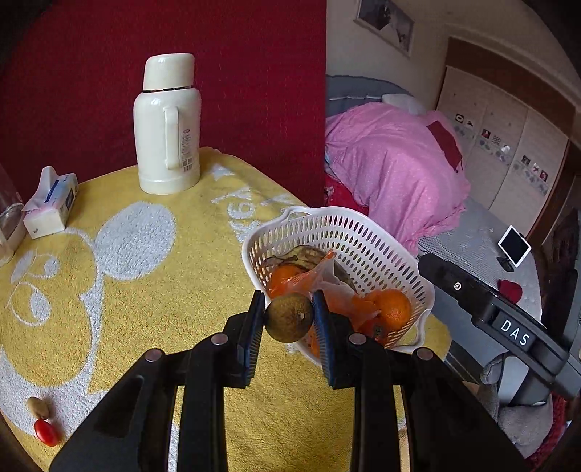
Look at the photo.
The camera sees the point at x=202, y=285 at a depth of 0.23 metres.
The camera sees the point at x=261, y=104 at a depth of 0.87 metres.
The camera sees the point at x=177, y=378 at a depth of 0.06 metres.
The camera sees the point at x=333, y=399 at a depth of 0.16 metres.
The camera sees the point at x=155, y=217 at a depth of 0.29 metres.
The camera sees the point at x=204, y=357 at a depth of 0.07 metres.
